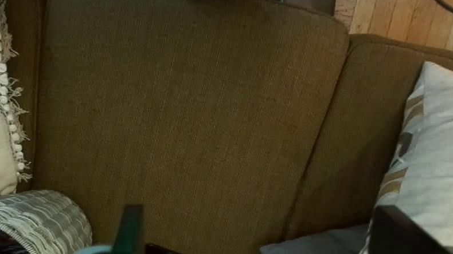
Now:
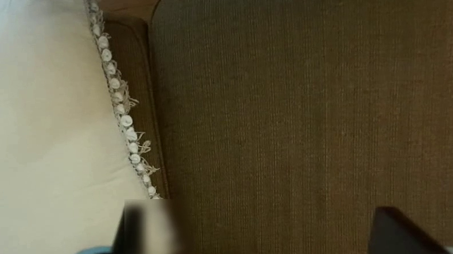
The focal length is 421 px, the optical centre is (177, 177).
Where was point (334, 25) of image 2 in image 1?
[186, 41]
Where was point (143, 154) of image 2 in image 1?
[14, 97]
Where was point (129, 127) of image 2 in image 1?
[3, 73]
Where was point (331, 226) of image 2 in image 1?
[147, 193]
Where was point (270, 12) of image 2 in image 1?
[141, 14]
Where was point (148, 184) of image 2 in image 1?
[11, 122]
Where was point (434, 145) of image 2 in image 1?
[235, 155]
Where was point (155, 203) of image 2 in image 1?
[14, 138]
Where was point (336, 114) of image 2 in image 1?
[170, 111]
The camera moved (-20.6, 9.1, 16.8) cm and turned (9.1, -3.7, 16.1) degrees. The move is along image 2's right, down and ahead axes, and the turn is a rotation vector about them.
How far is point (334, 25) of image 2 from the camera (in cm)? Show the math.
Match in image 1: (186, 41)
Lens distortion: small
Without the rotation = (186, 41) rotated by (-9.1, 3.7, -16.1) degrees = (185, 110)
Shift in x = 185 - 334 = -149 px
Pixels from centre = 185 - 177 = 8 px
Depth = (focal length · move right - pixels from centre · move ahead) / shift = (421 · (-20.6) - 8 · 16.8) / (-149) = (-8672.6 - 134.4) / (-149) = -8807 / (-149) = 59.1 cm
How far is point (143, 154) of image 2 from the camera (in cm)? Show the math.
Match in image 1: (14, 97)
Lens distortion: small
Without the rotation = (14, 97) rotated by (-9.1, 3.7, -16.1) degrees = (40, 208)
Shift in x = 40 - 143 = -103 px
Pixels from centre = 40 - 177 = -137 px
Depth = (focal length · move right - pixels from centre · move ahead) / shift = (421 · (-20.6) - (-137) · 16.8) / (-103) = (-8672.6 - (-2301.6)) / (-103) = -6371 / (-103) = 61.9 cm
